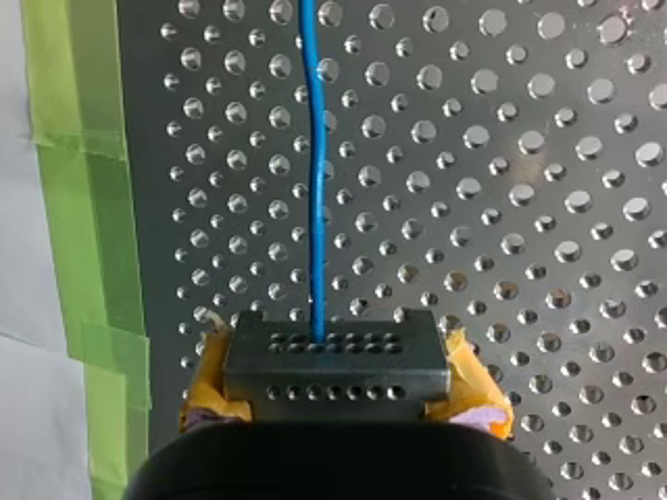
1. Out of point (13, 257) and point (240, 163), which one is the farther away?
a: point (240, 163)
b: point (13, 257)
b
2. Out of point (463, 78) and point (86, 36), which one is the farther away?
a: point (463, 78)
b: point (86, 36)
b
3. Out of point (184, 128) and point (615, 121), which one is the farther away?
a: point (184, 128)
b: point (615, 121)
a
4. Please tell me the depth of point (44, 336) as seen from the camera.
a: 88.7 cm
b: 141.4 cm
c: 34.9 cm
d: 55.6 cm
c
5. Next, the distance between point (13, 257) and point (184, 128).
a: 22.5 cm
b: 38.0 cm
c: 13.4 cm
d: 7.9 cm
c
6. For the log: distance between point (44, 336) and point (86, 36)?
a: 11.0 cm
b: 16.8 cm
b
